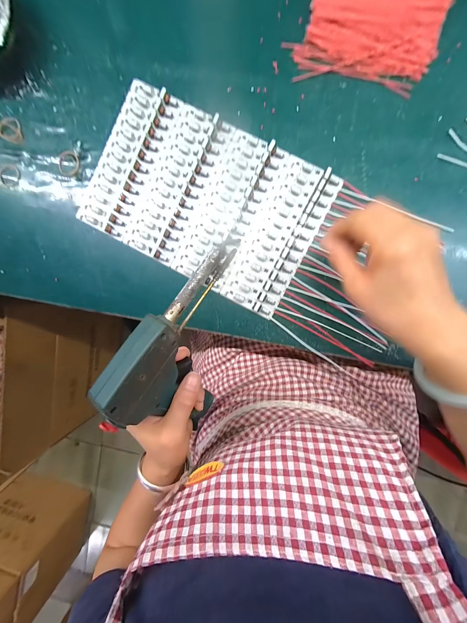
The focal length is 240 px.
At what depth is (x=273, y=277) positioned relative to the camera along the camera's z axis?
29.8 centimetres

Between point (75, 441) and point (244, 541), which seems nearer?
point (244, 541)

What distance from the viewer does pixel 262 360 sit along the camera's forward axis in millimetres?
402

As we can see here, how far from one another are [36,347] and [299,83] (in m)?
0.812

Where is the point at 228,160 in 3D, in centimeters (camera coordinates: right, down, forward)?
(-0.6, -19.4, 30.5)

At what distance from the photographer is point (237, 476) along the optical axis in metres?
0.205

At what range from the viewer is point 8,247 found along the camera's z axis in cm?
33.6

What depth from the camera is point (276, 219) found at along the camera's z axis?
30.3 cm

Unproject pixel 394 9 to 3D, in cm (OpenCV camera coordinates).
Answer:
(18.3, -34.2, 27.0)

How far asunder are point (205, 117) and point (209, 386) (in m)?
0.406

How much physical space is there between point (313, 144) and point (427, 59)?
5.99 inches

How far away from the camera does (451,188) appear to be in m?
0.285

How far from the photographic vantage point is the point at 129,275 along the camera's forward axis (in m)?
0.326

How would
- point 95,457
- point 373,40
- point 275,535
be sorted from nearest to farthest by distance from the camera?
point 275,535 < point 373,40 < point 95,457

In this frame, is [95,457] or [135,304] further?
[95,457]

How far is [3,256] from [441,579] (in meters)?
0.541

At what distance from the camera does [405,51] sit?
10.83 inches

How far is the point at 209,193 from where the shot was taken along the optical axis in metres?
0.309

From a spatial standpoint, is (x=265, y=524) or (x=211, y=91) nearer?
(x=265, y=524)

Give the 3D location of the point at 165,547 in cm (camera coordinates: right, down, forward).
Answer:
(-5.1, 17.6, 17.8)

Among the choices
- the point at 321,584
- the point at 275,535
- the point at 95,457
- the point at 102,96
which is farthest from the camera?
the point at 95,457

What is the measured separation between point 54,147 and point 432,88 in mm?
482

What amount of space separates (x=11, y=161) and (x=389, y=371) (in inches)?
24.16
